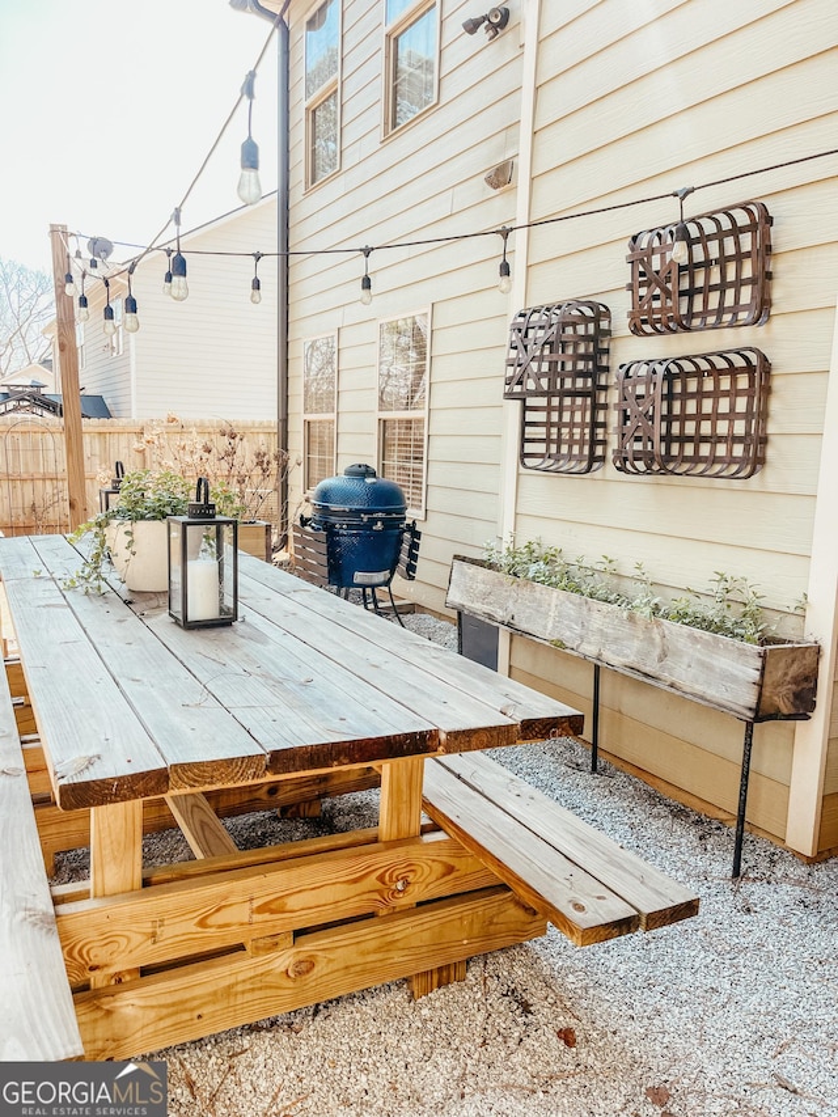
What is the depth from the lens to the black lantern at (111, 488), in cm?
343.2
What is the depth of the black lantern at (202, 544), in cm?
211.5
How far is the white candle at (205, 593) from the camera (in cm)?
213.9
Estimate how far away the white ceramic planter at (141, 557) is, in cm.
251.6
